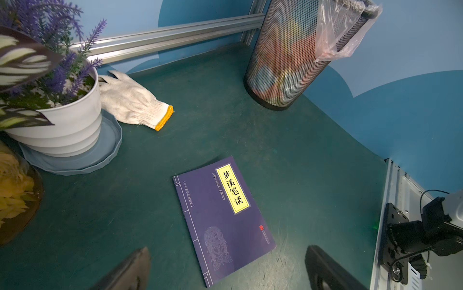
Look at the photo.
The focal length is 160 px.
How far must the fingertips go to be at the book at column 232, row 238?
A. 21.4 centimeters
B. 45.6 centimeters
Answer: A
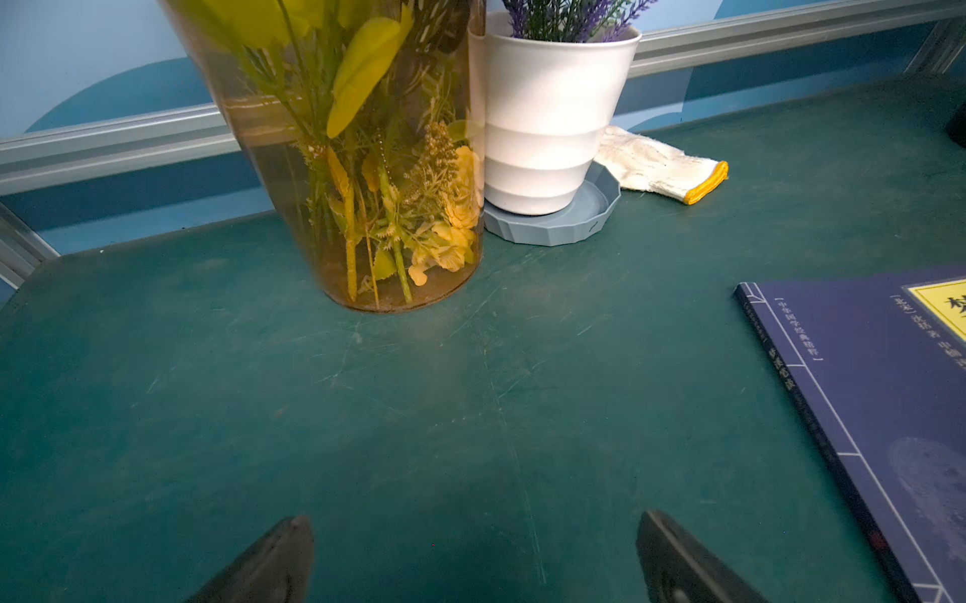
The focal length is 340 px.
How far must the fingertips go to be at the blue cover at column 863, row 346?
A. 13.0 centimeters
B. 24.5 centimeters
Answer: B
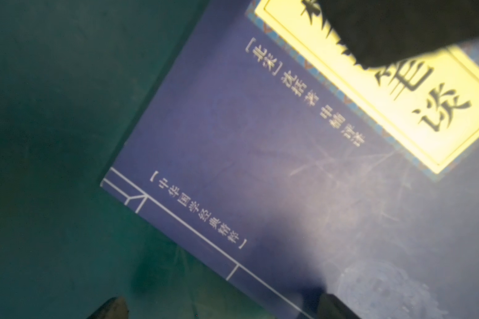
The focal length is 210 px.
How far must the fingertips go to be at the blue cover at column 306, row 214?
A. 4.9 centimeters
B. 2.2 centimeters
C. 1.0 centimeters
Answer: A
